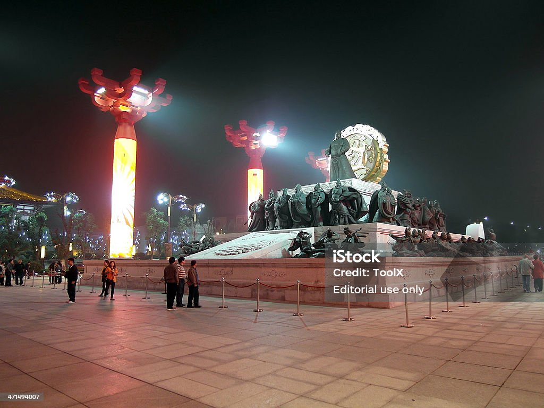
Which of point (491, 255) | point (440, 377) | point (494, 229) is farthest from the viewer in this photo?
point (494, 229)

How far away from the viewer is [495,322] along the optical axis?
8508 millimetres

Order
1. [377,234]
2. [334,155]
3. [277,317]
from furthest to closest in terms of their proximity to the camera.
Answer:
[334,155] → [377,234] → [277,317]

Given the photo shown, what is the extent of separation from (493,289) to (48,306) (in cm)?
1639

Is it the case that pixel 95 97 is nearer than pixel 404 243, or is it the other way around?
pixel 404 243

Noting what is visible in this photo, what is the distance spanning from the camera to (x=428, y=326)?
26.2ft

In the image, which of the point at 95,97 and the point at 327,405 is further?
the point at 95,97

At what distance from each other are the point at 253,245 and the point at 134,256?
17.8 m

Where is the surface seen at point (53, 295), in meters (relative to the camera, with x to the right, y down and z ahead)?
(-8.89, 3.71, 16.17)

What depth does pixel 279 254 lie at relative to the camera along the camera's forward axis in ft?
53.6

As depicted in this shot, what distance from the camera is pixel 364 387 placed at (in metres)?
4.20

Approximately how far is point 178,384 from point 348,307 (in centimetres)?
526

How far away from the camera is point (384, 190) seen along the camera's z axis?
1916cm

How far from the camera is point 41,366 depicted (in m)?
5.00

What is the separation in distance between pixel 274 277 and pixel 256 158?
3605 cm

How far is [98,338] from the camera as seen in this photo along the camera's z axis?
6879 mm

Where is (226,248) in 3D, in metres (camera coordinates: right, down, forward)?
(-2.10, 2.05, 18.33)

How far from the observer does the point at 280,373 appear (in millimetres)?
4719

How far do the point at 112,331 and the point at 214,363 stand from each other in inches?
129

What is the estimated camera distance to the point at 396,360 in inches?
208

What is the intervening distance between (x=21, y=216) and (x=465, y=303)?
73.3 metres

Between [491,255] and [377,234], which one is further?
[491,255]

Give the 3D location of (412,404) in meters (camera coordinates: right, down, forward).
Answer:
(1.31, 1.88, 3.71)
